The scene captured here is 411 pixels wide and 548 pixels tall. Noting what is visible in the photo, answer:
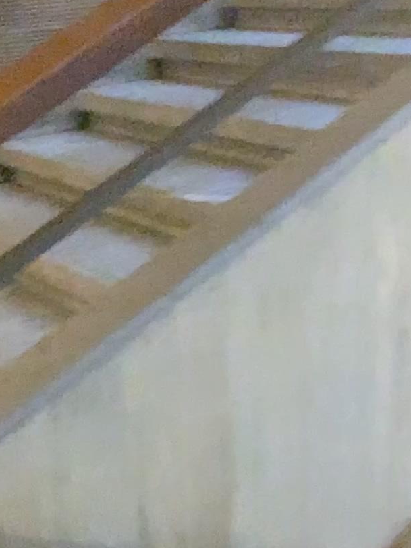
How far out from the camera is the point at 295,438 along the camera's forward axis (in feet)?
6.23

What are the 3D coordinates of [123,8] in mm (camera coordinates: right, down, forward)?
(-111, -355, 1448)

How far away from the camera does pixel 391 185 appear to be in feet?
6.10

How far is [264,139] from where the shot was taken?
108 inches

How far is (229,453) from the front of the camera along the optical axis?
5.94 feet

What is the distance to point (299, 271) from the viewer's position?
1.81m

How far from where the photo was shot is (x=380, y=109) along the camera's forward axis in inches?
75.9

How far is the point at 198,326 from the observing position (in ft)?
5.61

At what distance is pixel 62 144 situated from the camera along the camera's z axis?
3680mm

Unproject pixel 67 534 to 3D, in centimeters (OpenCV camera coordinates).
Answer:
(-22, 41, 166)

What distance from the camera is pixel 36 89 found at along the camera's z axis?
1.39 m
